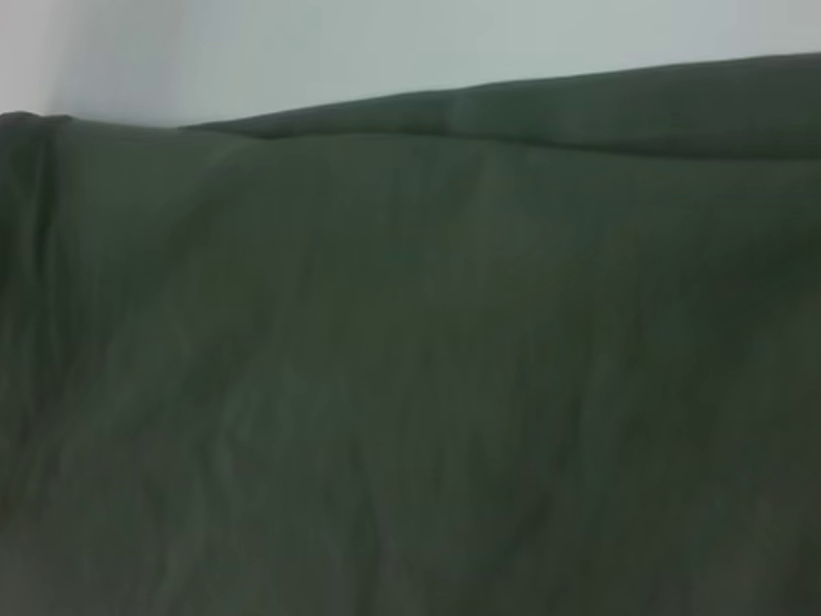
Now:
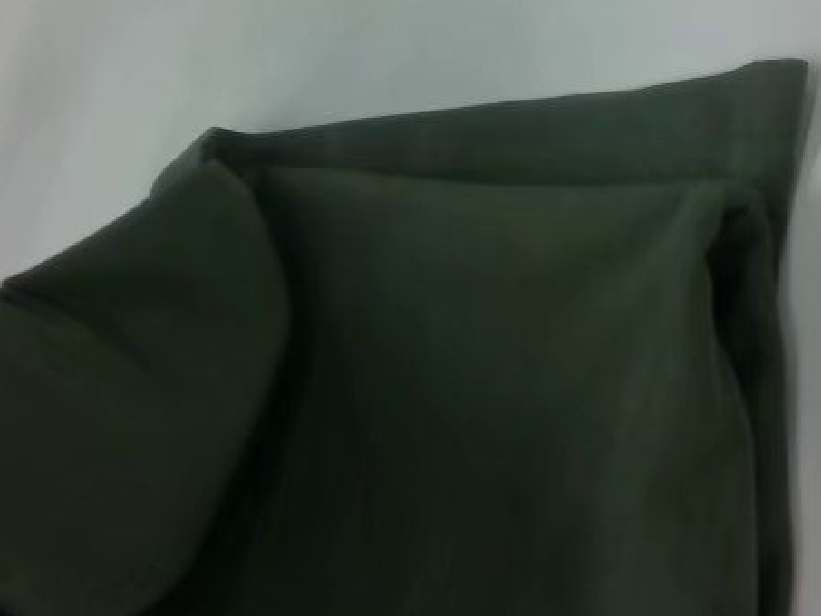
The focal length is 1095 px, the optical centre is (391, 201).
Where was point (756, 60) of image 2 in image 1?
[733, 58]
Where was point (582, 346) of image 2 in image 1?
[563, 339]
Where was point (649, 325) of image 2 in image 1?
[628, 317]
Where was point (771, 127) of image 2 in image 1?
[746, 123]
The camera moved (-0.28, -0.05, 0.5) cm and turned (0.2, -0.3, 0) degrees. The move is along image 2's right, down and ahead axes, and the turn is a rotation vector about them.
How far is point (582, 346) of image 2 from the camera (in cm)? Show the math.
In image 1: (563, 339)
Lens distortion: small
Without the rotation = (563, 339) rotated by (-0.2, 0.3, 0) degrees = (569, 343)
Shift in x = 569 - 582 = -13 px
Pixels from centre = 569 - 391 = 178 px
Depth = (focal length * move right - pixels from centre * move ahead) / shift = (1095 * (-0.28) - 178 * 0.5) / (-13) = (-306.6 - 89) / (-13) = -395.6 / (-13) = 30.4 cm
